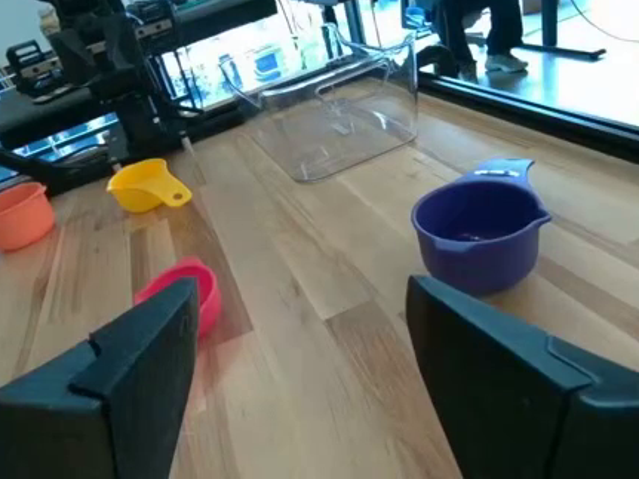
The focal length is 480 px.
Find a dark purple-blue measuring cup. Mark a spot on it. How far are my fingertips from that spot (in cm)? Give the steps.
Where the fingertips would meet: at (311, 297), depth: about 10.9 cm
Dark purple-blue measuring cup: at (479, 218), depth: about 33.4 cm
Ahead = object depth - fingertip depth = 33.4 - 10.9 = 22.5 cm
Right of the fingertips: about 13.9 cm
Down from the fingertips: about -1.6 cm
Straight-line distance = sqrt(ahead^2 + right^2 + down^2) = sqrt(22.5^2 + 13.9^2 + (-1.6)^2) = 26.5 cm
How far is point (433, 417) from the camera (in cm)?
24.1
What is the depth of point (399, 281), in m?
0.336
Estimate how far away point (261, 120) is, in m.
0.503
